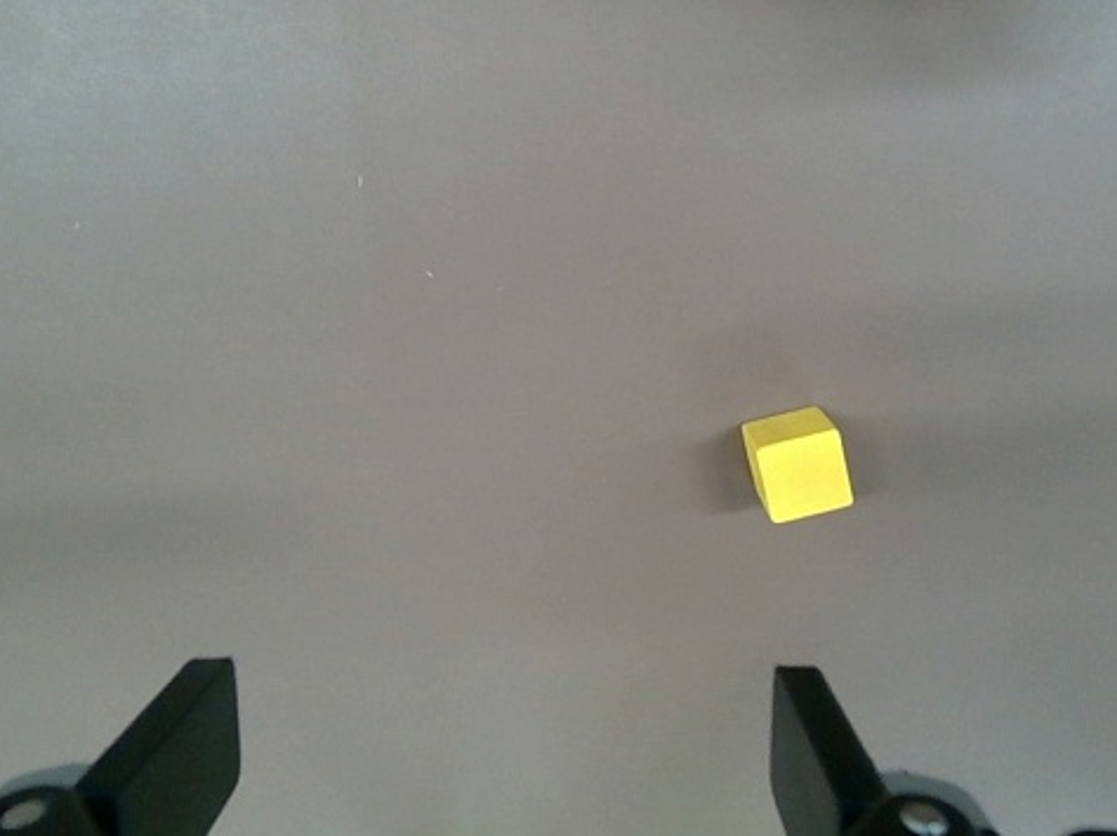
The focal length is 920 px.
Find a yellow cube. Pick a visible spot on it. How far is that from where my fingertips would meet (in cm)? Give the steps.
Where the fingertips would meet: at (513, 688), depth: about 16.4 cm
Yellow cube: at (795, 453), depth: about 52.4 cm
Ahead = object depth - fingertip depth = 52.4 - 16.4 = 36.0 cm
Right of the fingertips: about 13.8 cm
Down from the fingertips: about -0.4 cm
Total distance = sqrt(ahead^2 + right^2 + down^2) = sqrt(36.0^2 + 13.8^2 + (-0.4)^2) = 38.6 cm
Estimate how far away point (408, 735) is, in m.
0.62
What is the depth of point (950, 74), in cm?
51.8
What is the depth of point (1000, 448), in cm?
57.3
